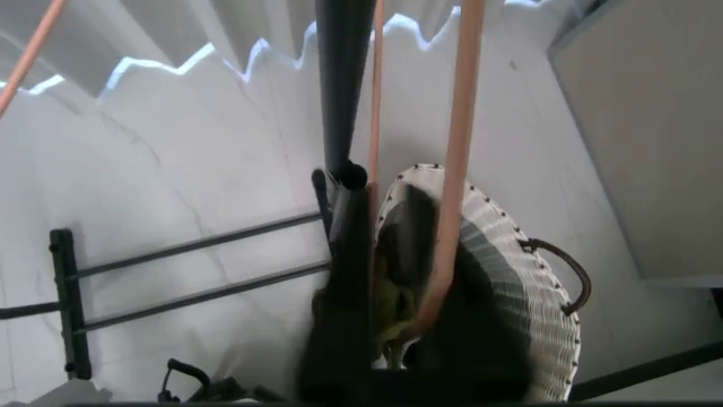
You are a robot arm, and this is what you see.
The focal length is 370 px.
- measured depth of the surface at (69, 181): 1000 millimeters.
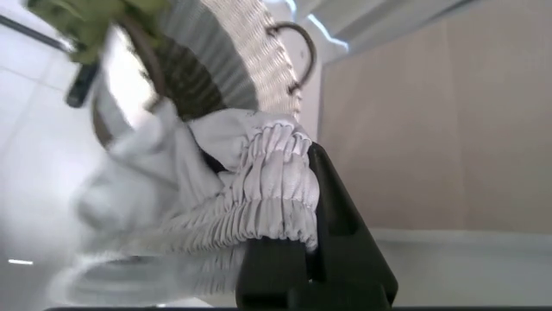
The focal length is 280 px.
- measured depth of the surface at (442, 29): 958 millimeters.
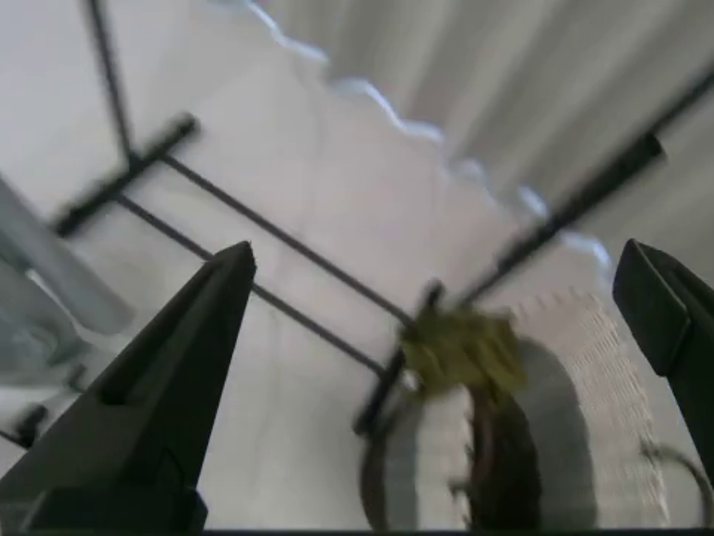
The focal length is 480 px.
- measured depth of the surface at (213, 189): 1126 millimeters.
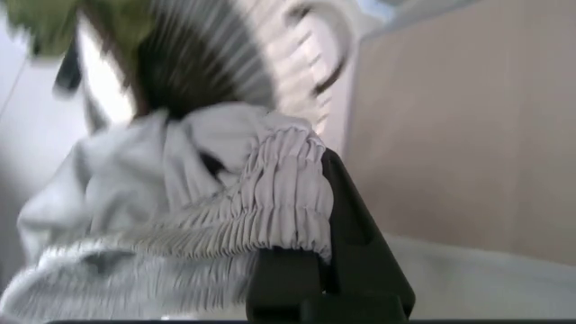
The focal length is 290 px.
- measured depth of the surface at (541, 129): 674 millimeters.
